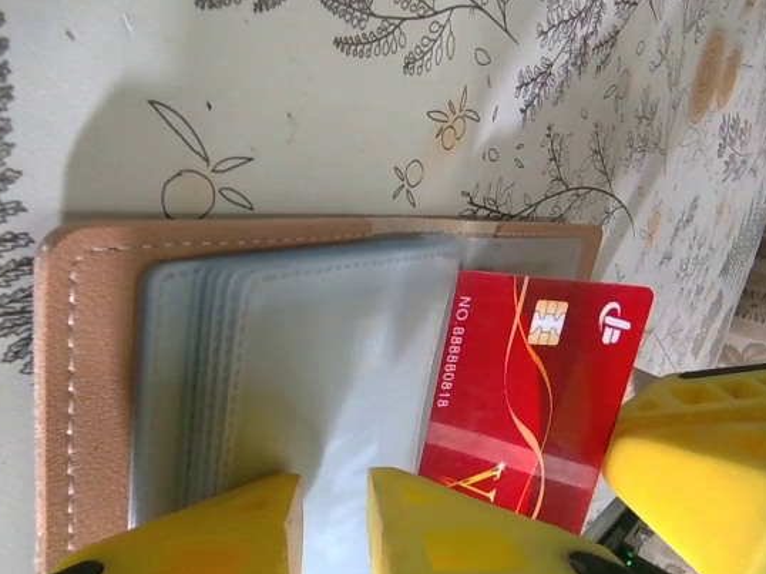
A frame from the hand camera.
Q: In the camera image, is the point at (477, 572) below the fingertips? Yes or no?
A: Yes.
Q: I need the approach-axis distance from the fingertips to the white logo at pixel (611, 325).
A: 4.3 cm.
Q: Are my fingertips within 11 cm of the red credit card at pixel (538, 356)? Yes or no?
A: Yes.
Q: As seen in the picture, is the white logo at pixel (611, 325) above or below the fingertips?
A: Above.
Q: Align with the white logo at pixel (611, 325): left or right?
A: Right.
